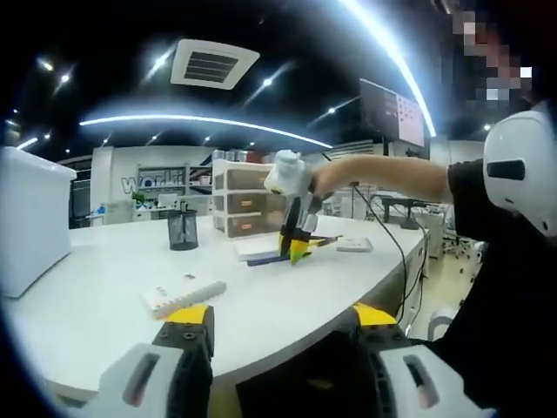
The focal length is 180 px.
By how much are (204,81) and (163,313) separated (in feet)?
8.781

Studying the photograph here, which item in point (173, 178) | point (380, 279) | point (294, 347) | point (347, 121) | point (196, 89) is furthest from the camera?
point (173, 178)

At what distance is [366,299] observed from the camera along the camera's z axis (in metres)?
0.225

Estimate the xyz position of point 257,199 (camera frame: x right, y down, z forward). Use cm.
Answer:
(-7.7, -6.3, 55.3)

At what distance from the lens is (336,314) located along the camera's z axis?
0.592 ft

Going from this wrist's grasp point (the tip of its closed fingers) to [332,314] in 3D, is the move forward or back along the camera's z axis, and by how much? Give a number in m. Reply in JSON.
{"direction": "forward", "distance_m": 0.057}

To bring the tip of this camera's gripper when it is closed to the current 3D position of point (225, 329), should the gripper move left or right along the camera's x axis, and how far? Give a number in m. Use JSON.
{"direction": "left", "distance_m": 0.054}

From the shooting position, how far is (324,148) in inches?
217.46

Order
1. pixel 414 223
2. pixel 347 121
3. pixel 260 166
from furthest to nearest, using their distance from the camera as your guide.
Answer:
pixel 347 121, pixel 414 223, pixel 260 166

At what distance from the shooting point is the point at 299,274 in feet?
0.968

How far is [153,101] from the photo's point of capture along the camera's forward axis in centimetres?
221.5

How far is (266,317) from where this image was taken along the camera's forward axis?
0.180 meters

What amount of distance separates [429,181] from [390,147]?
17.459 ft

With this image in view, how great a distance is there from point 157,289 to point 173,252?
0.718 ft

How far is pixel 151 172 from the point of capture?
4.023 metres

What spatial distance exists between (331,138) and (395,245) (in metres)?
5.407

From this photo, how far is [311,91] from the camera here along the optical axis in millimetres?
2703

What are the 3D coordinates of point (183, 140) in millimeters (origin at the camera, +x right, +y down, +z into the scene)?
(-2894, -2331, 4428)

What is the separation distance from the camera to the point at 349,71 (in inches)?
77.97

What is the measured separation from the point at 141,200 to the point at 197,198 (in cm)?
144.2

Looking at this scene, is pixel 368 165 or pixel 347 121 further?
pixel 347 121

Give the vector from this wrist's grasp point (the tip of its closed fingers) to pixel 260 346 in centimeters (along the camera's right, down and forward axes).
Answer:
(-1.7, 6.1, 1.1)

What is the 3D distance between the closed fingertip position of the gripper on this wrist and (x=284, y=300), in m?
0.105

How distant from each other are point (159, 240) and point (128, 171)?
518.8cm

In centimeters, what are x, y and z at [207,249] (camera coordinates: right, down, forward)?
(-18.6, 7.2, 42.7)

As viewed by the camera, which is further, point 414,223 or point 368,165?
point 414,223

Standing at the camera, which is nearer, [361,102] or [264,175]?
[264,175]
